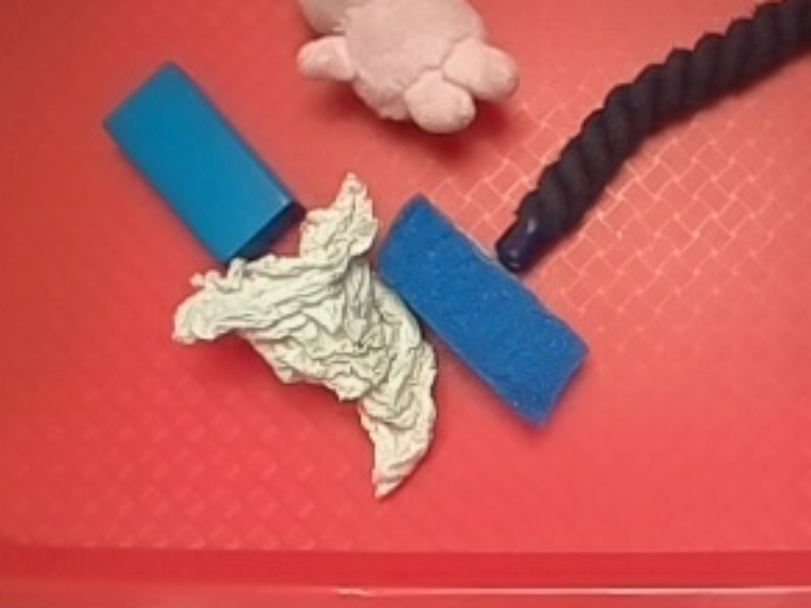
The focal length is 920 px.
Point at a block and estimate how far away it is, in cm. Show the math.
Location: (201, 162)
Endpoints: (165, 200), (241, 134)
Size in pixels = √((241 − 165)² + (200 − 134)²) = 101 px
True size ≈ 3.2 cm
Depth = focal length × true size ÷ size in pixels = 920 × 3.2 ÷ 101 = 29.1 cm
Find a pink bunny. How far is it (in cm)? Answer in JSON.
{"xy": [390, 1], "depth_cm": 27.2}
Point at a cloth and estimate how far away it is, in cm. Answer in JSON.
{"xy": [331, 323], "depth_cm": 26.3}
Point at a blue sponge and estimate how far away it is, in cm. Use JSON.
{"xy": [484, 304], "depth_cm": 27.8}
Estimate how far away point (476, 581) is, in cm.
28.1
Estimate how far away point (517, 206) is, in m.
0.290
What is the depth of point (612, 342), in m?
0.291
